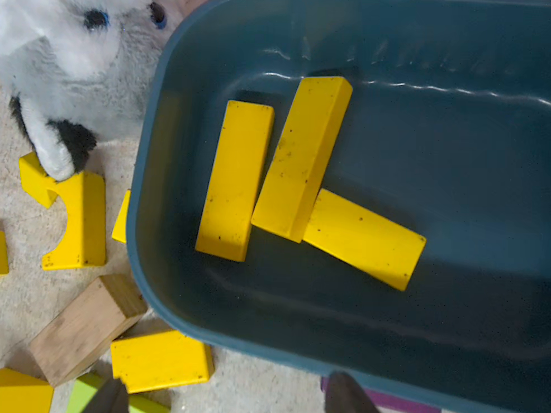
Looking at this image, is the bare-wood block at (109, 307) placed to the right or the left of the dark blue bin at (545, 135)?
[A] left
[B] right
[A] left

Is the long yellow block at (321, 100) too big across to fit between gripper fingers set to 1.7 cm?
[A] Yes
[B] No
[A] Yes

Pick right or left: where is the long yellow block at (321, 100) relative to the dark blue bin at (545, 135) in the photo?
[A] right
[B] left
[B] left

